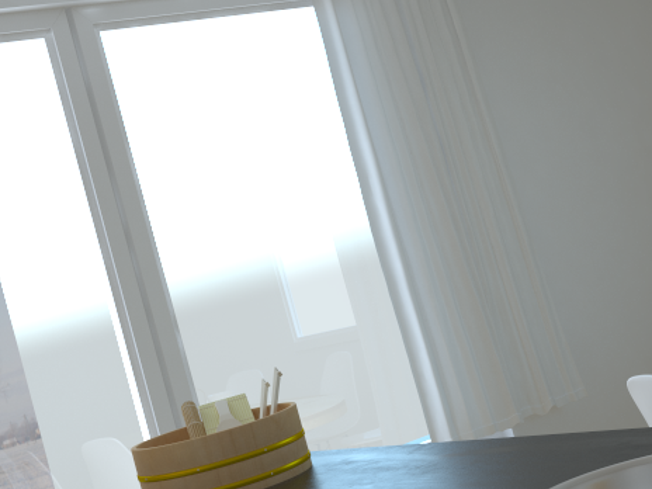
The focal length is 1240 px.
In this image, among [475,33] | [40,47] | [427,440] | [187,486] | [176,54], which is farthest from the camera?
[475,33]

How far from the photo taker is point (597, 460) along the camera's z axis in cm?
195

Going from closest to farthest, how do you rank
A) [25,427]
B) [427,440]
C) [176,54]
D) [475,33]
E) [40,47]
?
[25,427], [40,47], [176,54], [427,440], [475,33]

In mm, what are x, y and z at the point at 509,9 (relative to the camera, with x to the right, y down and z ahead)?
(777, -1000, 5304)

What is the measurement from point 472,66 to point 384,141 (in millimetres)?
589

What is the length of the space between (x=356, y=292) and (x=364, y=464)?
2.20 metres

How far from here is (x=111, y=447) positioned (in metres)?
4.05

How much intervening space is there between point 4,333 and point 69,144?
684mm

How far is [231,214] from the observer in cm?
446

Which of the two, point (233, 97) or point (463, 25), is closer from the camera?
point (233, 97)

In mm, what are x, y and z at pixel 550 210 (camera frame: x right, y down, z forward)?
(932, -144, 5225)

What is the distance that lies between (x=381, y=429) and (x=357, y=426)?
0.11 m

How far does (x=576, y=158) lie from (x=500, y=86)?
0.48 m

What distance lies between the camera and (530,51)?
533 centimetres

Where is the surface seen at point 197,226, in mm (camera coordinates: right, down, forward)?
(-455, -62, 4374)

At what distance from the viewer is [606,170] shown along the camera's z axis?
17.9 ft

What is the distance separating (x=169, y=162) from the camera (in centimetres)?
435

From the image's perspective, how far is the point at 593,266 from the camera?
5.31 m

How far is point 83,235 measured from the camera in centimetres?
412

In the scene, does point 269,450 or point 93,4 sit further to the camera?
point 93,4

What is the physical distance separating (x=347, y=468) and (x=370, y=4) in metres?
2.64

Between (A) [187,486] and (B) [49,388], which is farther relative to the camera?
(B) [49,388]

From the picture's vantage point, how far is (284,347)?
4.49m
